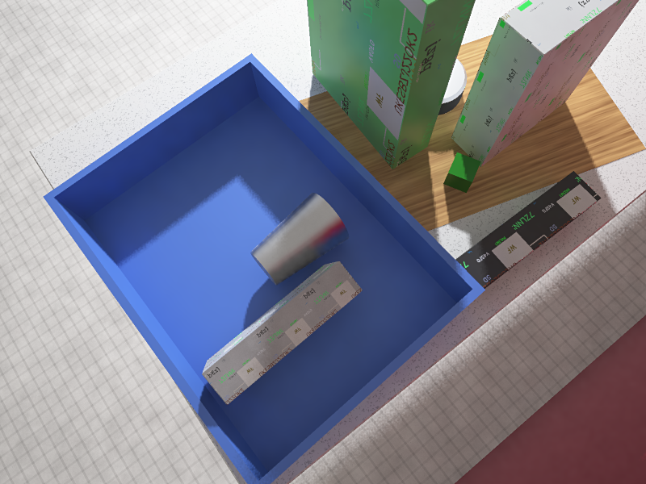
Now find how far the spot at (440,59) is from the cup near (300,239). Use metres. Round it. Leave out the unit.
0.23
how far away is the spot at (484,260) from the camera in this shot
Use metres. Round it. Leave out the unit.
0.56
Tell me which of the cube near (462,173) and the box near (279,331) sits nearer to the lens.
box
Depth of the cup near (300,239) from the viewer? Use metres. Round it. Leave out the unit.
0.55
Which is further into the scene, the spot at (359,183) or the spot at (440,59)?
spot at (359,183)
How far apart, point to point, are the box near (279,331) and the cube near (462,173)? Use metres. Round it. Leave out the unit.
0.30
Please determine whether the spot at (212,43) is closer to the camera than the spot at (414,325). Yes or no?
No.
